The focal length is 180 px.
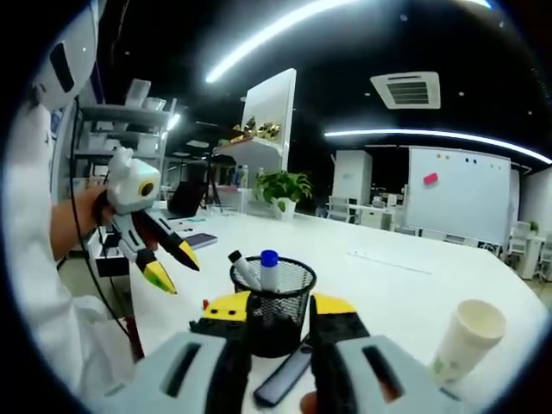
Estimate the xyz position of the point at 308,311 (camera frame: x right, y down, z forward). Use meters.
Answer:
(0.038, 0.165, 0.251)

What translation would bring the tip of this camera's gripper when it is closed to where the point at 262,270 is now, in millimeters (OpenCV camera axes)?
(-28, -6, 8)

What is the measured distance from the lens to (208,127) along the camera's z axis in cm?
108.4

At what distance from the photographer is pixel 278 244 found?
60.9 centimetres

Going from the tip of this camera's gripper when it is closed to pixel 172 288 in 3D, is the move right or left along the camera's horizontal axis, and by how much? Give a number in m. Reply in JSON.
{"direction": "left", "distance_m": 0.151}

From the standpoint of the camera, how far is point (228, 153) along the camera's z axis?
67.51 inches

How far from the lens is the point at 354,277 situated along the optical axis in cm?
38.1

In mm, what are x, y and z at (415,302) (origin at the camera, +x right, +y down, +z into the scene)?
(256, 186, 249)

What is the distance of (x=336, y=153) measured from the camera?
19.607 ft

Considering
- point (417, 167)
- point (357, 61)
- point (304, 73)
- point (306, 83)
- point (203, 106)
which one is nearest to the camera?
point (417, 167)

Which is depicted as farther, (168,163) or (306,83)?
(168,163)

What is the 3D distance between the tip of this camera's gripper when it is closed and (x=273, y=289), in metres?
0.03

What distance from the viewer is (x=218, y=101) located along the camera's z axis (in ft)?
10.69

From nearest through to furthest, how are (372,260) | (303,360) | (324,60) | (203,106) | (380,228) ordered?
(303,360) < (372,260) < (324,60) < (380,228) < (203,106)

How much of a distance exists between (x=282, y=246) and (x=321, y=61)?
8.252 feet

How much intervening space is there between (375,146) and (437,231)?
490.2cm

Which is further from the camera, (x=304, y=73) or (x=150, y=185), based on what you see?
(x=304, y=73)

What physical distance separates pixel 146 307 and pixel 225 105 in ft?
13.94

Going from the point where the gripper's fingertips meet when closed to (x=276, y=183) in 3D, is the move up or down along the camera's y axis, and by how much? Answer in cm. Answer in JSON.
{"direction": "up", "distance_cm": 19.9}

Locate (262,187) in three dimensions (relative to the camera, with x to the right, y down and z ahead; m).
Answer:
(-0.140, -0.128, 1.165)

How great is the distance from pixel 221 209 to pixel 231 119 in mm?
3886

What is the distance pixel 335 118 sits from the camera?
3.60 metres

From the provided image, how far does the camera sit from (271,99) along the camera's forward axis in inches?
60.39

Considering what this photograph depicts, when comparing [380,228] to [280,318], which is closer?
[280,318]

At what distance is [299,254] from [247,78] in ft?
10.09

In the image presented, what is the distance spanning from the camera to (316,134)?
4741mm

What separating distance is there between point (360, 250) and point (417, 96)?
2602 millimetres
